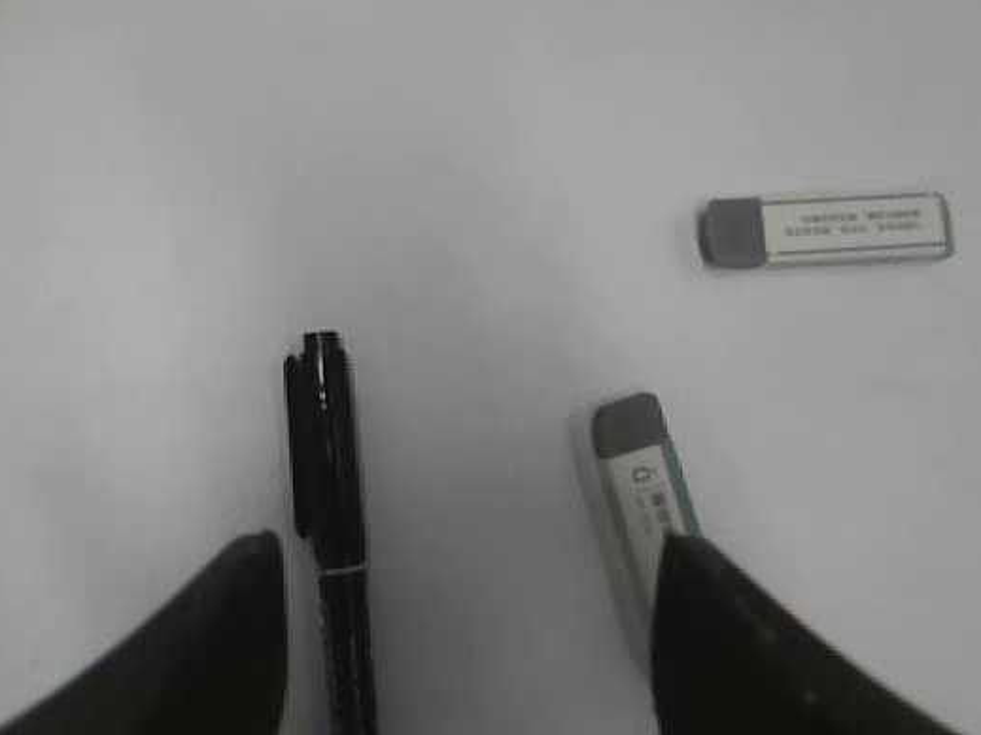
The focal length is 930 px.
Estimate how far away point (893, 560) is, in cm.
21.8
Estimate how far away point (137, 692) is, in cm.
8.1
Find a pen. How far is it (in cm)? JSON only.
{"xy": [327, 505], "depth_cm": 19.2}
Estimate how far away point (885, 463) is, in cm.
22.0
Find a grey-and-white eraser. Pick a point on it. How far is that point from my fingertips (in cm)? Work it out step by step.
Where the fingertips would meet: at (469, 627), depth ≈ 12.0 cm
Grey-and-white eraser: at (832, 227), depth ≈ 21.1 cm
Ahead = object depth - fingertip depth = 21.1 - 12.0 = 9.1 cm
Right of the fingertips ≈ 8.4 cm
Down from the fingertips ≈ -6.4 cm
Total distance = √(ahead² + right² + down²) = √(9.1² + 8.4² + (-6.4)²) = 13.9 cm
